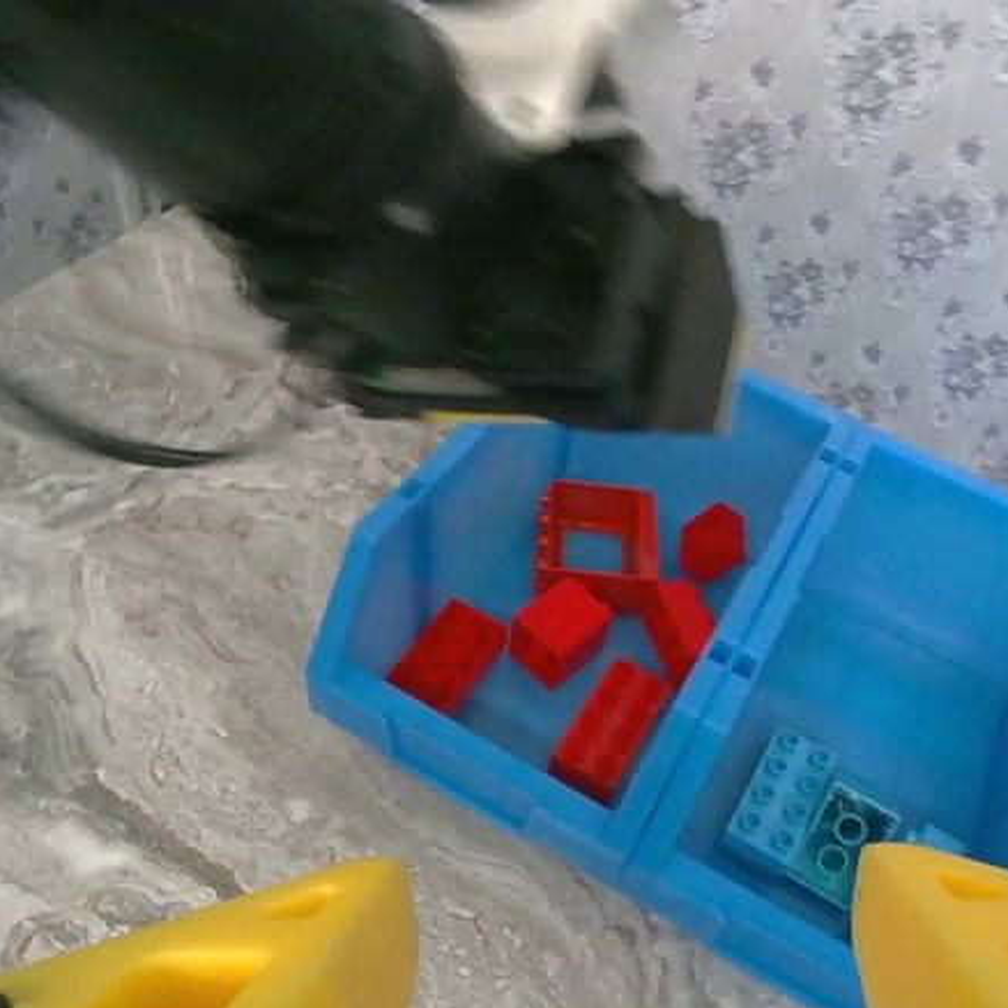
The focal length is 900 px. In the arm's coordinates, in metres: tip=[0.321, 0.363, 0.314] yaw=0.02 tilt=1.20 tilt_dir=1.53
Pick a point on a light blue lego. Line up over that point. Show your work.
Light blue lego: pixel (783, 799)
Spot straight below the gripper: below the picture
Offset right in the picture: about 0.112 m
Offset up in the picture: about 0.157 m
Picture right, in the arm's axes = (cos(yaw), sin(yaw)) = (cos(0.02), sin(0.02)) = (1.000, 0.020)
Picture up, in the arm's axes = (-sin(yaw), cos(yaw)) = (-0.020, 1.000)
Move = offset right * picture right + offset up * picture up = 0.112 * (1.000, 0.020) + 0.157 * (-0.020, 1.000) = (0.109, 0.159) m
Goal = tip + move = (0.321, 0.363) + (0.109, 0.159) = (0.430, 0.522) m
Length of the move = sqrt(0.109^2 + 0.159^2) = 0.193 m
Lined up before moving (within 0.02 m)? 0.193 >= 0.02, so no
